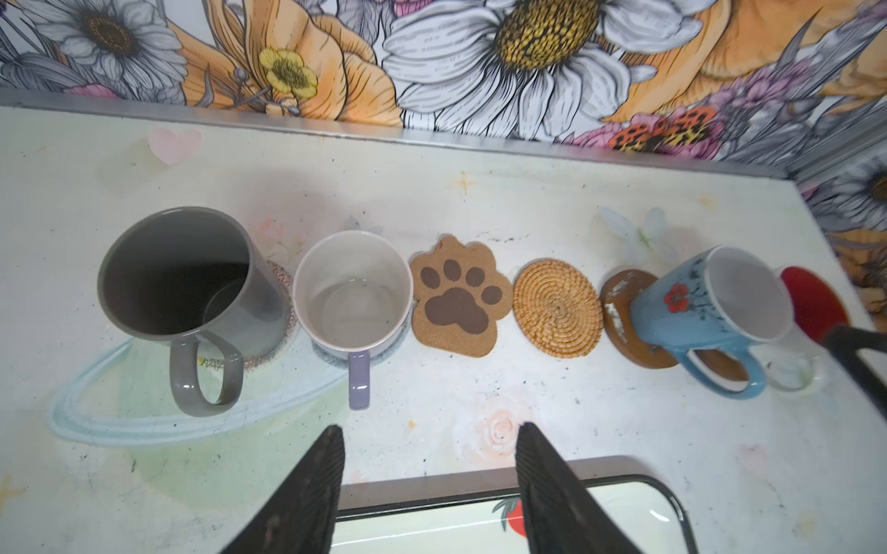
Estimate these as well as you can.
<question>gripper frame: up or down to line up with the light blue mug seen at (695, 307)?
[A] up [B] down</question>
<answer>B</answer>
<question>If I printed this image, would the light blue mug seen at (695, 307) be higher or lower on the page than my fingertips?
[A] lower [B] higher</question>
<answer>B</answer>
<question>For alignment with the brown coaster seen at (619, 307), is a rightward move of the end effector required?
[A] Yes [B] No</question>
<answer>A</answer>
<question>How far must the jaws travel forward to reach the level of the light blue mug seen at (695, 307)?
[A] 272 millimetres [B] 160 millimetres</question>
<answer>B</answer>
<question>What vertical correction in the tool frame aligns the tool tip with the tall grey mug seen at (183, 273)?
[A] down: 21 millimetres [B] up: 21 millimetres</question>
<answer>A</answer>
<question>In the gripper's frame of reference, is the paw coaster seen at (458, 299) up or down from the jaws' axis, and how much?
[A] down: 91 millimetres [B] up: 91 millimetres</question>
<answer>A</answer>
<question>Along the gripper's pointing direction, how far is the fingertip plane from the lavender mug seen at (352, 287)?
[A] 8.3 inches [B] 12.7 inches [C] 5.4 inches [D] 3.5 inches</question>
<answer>A</answer>
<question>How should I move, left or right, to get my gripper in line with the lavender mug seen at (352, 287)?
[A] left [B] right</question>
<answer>A</answer>
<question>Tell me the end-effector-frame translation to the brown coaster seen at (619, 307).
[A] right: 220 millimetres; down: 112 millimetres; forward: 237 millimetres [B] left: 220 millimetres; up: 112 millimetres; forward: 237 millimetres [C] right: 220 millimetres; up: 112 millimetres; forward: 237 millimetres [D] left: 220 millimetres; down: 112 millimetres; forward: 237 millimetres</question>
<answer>A</answer>
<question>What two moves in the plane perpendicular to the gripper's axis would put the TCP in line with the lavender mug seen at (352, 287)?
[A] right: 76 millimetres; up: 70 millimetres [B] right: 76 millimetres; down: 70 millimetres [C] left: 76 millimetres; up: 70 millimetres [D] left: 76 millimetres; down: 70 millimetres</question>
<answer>D</answer>
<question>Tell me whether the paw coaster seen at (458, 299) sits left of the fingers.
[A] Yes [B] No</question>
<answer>B</answer>
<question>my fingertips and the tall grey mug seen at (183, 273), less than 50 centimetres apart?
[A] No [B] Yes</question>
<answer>B</answer>
